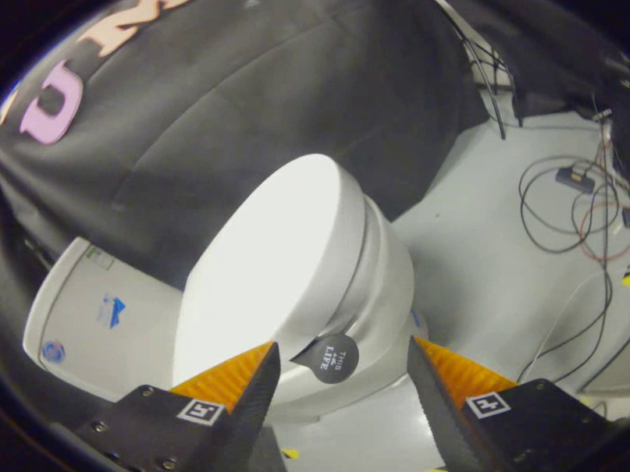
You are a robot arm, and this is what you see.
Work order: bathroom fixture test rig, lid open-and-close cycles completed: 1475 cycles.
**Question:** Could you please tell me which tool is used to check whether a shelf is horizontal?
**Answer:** A spirit level.

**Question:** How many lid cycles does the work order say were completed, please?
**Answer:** The work order says 1475 cycles were completed.

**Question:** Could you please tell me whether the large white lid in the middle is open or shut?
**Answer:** The large white lid is shut.

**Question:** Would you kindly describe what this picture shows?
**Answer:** A two-fingered gripper with orange pads reaches towards a white toilet with its lid down, in front of a black sheet with letters on it, with loose cables on the grey floor to the right.

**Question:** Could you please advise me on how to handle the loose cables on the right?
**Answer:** Move them gently without pulling hard, so that they don't tangle or come loose from whatever they are connected to.

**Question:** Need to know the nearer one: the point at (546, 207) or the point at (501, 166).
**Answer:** point at (546, 207)

